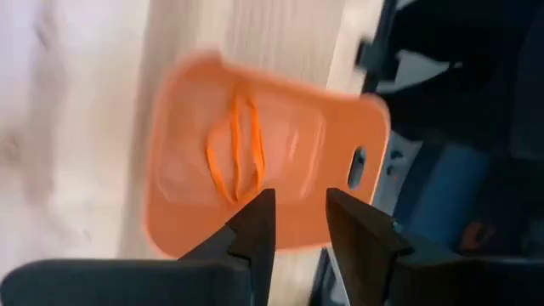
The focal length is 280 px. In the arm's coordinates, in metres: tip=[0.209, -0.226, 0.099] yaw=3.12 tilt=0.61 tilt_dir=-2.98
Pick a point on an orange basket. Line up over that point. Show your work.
Orange basket: at (254, 153)
Going straight down, the gripper lands at: (208, 155)
Error right in the picture: about 0.033 m
Error up in the picture: about -0.002 m
Picture right, in the arm's axes = (cos(yaw), sin(yaw)) = (cos(3.12), sin(3.12)) = (-1.000, 0.022)
Picture up, in the arm's axes = (-sin(yaw), cos(yaw)) = (-0.022, -1.000)
Move = error right * picture right + error up * picture up = 0.033 * (-1.000, 0.022) + (-0.002) * (-0.022, -1.000) = (-0.033, 0.003) m
Goal = tip + move = (0.209, -0.226) + (-0.033, 0.003) = (0.176, -0.223) m
Length of the move = sqrt((-0.033)^2 + 0.003^2) = 0.033 m
Lined up to begin with (within 0.02 m)? 0.033 >= 0.02, so no
